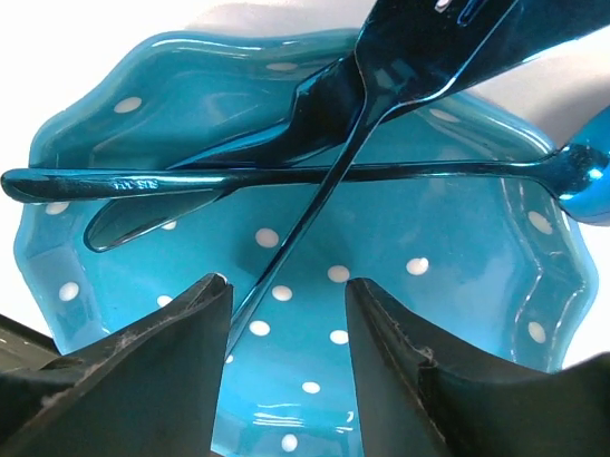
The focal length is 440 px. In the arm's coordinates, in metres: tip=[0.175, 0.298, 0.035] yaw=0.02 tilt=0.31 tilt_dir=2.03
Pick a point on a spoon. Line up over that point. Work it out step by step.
Spoon: at (599, 176)
Going straight down, the gripper lands at: (295, 264)
Error right in the picture: about 0.082 m
Error up in the picture: about 0.047 m
Picture right, in the arm's axes = (cos(yaw), sin(yaw)) = (cos(0.02), sin(0.02)) = (1.000, 0.020)
Picture up, in the arm's axes = (-sin(yaw), cos(yaw)) = (-0.020, 1.000)
Move = error right * picture right + error up * picture up = 0.082 * (1.000, 0.020) + 0.047 * (-0.020, 1.000) = (0.081, 0.049) m
Target = tip + move = (0.175, 0.298) + (0.081, 0.049) = (0.256, 0.347) m
Length of the move = sqrt(0.081^2 + 0.049^2) = 0.095 m
Lined up already (within 0.02 m)? 0.095 >= 0.02, so no
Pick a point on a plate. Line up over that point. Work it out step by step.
Plate: at (480, 254)
Going straight down, the gripper lands at: (295, 264)
Error right in the picture: about 0.062 m
Error up in the picture: about 0.011 m
Picture right, in the arm's axes = (cos(yaw), sin(yaw)) = (cos(0.02), sin(0.02)) = (1.000, 0.020)
Picture up, in the arm's axes = (-sin(yaw), cos(yaw)) = (-0.020, 1.000)
Move = error right * picture right + error up * picture up = 0.062 * (1.000, 0.020) + 0.011 * (-0.020, 1.000) = (0.062, 0.012) m
Target = tip + move = (0.175, 0.298) + (0.062, 0.012) = (0.237, 0.310) m
Length of the move = sqrt(0.062^2 + 0.012^2) = 0.063 m
Lined up already (within 0.02 m)? 0.063 >= 0.02, so no
